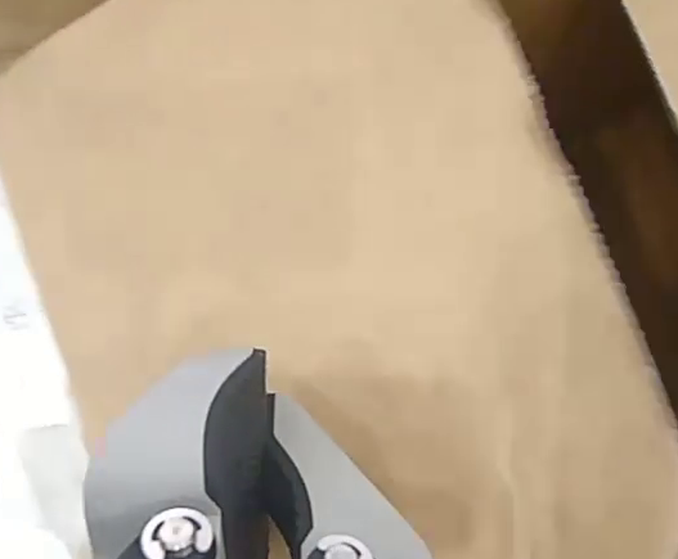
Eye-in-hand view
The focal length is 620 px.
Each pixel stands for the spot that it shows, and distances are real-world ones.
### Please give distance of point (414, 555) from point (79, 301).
100 mm

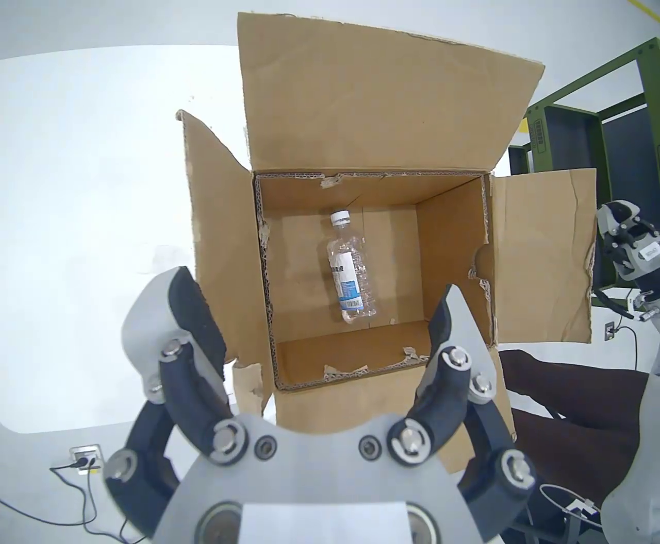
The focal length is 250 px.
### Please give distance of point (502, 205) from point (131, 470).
410 mm

